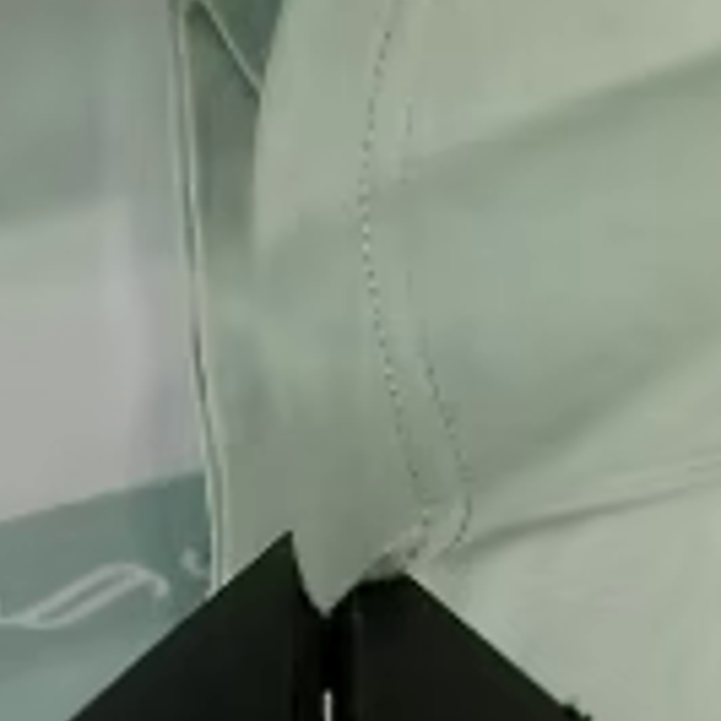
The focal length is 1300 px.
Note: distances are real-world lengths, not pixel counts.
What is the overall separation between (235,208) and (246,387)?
3.2 cm

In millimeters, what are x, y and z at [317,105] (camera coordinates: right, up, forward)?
(-7, 40, 205)

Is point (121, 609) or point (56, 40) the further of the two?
point (121, 609)

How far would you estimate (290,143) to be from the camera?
0.205 metres

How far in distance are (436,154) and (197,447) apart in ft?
0.209

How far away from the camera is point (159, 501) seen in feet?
0.724

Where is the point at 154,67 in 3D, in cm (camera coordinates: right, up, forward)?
(-3.0, 4.2, 18.7)

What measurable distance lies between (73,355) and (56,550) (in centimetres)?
3.6

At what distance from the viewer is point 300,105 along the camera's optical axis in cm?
20.3

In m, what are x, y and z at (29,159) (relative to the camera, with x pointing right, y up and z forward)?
(-0.047, 0.028, 0.184)

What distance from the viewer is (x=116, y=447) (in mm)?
212

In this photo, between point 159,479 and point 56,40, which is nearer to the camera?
point 56,40

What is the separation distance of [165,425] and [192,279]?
0.086 feet

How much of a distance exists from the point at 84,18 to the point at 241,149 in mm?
32

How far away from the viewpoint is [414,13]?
207mm

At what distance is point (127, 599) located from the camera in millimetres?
227

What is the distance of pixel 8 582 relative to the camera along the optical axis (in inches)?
8.36

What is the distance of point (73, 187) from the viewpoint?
189 millimetres

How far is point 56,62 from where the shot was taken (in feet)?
0.590

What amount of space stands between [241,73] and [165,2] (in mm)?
16
